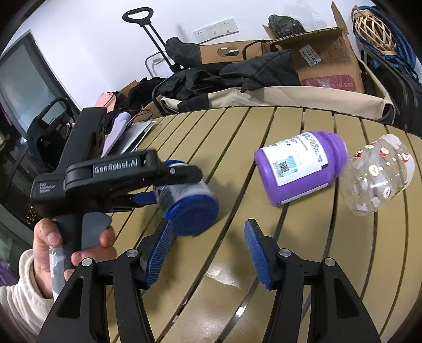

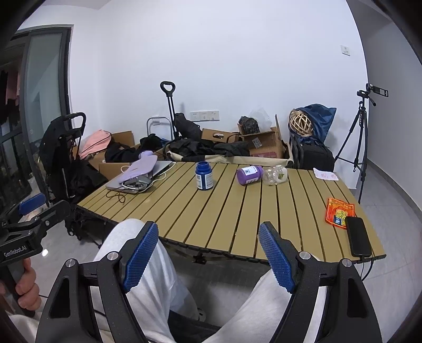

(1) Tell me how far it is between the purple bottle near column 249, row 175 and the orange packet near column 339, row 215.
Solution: ~36.1 cm
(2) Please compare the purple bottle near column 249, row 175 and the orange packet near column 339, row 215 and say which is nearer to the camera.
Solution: Should be the orange packet.
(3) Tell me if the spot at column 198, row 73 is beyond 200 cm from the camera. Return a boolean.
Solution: false
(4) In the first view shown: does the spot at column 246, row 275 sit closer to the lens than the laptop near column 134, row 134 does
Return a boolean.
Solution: true
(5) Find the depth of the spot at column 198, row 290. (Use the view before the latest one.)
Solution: Close to 14.7 cm.
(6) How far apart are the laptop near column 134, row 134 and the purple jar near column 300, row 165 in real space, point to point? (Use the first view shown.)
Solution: That's roughly 45.9 cm.
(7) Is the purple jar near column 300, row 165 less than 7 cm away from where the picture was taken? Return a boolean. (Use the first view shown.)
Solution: false
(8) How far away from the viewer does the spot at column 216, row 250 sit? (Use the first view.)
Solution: Roughly 17.1 cm.
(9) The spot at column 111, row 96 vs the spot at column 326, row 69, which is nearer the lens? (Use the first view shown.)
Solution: The spot at column 326, row 69 sits closer.
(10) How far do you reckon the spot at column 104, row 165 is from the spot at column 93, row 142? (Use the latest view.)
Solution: 61.6 cm
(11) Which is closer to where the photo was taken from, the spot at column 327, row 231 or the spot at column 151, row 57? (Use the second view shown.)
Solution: It's the spot at column 327, row 231.
